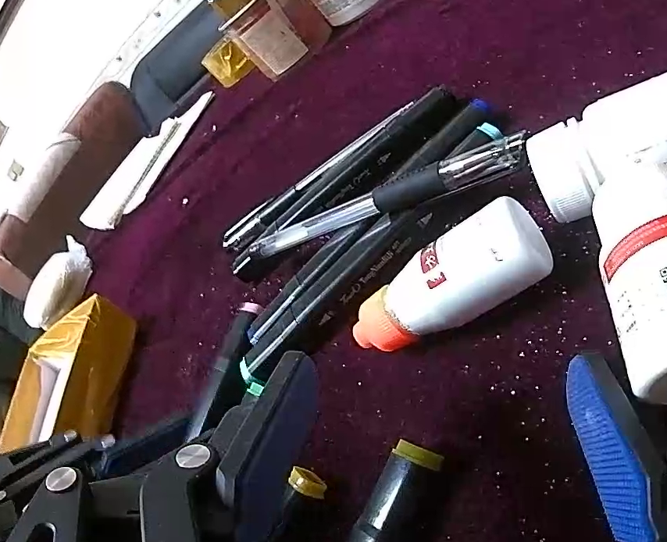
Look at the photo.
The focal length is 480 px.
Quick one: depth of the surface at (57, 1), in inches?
Roughly 62.2 in.

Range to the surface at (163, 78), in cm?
Roughly 160.6 cm.

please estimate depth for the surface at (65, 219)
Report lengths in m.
Roughly 1.471 m.

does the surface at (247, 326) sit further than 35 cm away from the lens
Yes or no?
No.

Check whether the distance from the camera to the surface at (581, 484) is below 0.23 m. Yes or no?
Yes.

